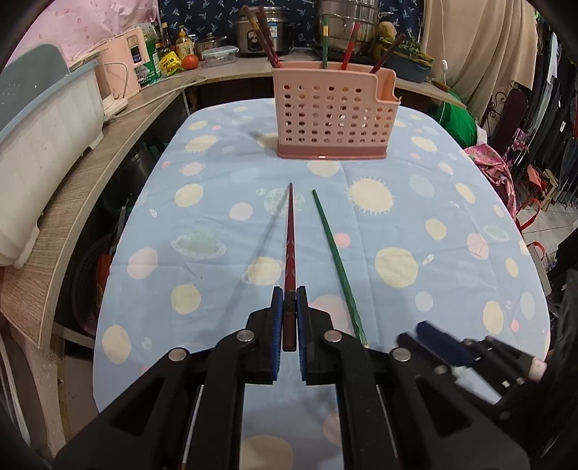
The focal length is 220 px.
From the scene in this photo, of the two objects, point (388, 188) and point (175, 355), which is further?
point (388, 188)

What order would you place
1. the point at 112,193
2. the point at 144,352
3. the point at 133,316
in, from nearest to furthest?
the point at 144,352
the point at 133,316
the point at 112,193

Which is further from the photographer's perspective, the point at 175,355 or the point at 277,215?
the point at 277,215

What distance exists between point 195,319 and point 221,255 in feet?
0.25

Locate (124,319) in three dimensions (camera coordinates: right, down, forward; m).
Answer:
(-0.189, 0.097, 0.189)

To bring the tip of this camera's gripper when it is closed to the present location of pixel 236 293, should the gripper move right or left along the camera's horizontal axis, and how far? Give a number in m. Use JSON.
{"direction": "left", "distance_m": 0.053}

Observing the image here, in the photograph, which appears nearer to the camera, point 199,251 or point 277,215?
point 199,251

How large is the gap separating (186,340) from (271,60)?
33.2 centimetres

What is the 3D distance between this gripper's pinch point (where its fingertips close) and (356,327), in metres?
0.10

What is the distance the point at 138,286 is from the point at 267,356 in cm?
22.3

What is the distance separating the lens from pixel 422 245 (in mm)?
243

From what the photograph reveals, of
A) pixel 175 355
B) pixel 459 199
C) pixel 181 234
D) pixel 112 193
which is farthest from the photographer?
pixel 112 193

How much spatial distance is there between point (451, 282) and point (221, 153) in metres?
0.39

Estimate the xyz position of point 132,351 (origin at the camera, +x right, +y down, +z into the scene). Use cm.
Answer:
(-16.9, 12.5, 17.0)

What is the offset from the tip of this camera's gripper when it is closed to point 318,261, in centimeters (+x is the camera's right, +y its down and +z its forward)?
(3.1, -0.6, 10.4)

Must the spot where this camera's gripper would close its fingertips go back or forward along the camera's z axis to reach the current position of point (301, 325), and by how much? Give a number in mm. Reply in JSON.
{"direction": "back", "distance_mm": 43}

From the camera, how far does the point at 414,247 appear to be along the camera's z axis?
0.24 m

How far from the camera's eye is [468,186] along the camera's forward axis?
309 mm

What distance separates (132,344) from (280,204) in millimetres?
248

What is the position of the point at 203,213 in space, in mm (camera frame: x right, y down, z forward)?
(-111, -28, 274)

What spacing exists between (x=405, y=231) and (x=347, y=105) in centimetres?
18.5

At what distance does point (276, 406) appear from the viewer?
152mm

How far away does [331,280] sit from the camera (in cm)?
22.2

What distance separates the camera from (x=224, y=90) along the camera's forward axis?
0.69 metres

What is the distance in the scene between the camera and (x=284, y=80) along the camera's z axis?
9.20 inches

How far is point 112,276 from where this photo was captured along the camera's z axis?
0.22m

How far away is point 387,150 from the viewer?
35.2 cm
